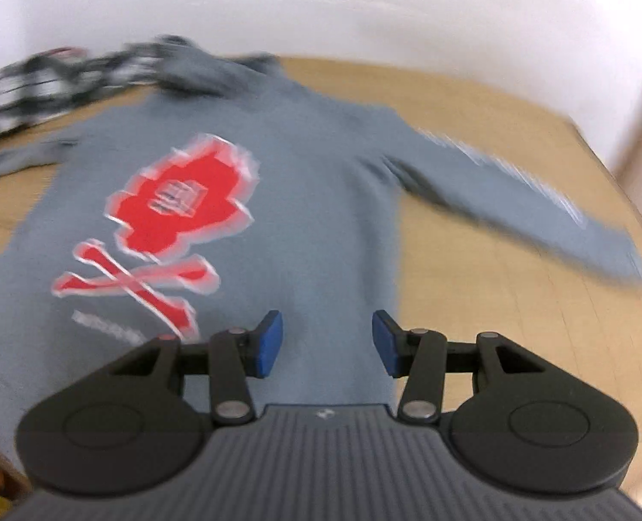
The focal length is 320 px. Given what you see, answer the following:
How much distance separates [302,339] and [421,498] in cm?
17.4

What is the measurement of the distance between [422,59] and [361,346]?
697 mm

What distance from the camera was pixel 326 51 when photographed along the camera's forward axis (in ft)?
2.041

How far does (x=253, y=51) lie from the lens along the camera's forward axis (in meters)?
0.624

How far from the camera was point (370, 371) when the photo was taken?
7.81 inches

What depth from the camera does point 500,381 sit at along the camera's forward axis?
0.065 metres

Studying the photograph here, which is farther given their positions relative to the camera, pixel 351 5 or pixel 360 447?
pixel 351 5

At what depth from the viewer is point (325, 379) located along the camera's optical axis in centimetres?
19.2

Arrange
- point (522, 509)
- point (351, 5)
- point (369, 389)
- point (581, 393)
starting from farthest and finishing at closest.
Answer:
point (351, 5) → point (369, 389) → point (581, 393) → point (522, 509)

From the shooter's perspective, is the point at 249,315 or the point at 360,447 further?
the point at 249,315

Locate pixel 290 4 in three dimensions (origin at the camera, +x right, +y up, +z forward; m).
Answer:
(-0.072, 0.578, 0.541)

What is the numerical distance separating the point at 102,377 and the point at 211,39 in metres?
0.804

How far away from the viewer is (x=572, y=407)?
49mm

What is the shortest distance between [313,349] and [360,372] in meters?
0.035

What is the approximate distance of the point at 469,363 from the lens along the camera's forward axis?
0.292ft

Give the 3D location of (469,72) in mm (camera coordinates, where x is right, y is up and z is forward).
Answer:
(356, 462, 612)

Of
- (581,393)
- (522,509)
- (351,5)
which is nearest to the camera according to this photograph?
(522,509)

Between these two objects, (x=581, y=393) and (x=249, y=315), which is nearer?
(x=581, y=393)

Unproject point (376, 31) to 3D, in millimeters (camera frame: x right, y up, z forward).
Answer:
(121, 521, 576)

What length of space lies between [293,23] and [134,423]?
2.550ft

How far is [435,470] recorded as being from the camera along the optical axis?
42 millimetres

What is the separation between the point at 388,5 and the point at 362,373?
73.4 cm

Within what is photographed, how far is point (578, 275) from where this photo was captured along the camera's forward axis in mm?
291
